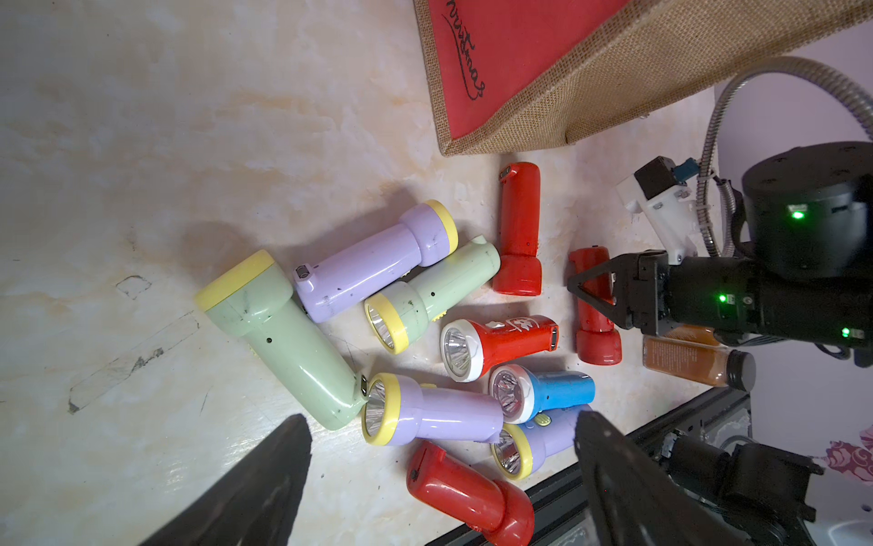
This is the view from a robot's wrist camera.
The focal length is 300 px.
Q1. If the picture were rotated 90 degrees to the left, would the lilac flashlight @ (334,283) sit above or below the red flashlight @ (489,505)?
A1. below

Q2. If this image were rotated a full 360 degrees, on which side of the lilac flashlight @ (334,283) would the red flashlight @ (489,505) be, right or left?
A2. right

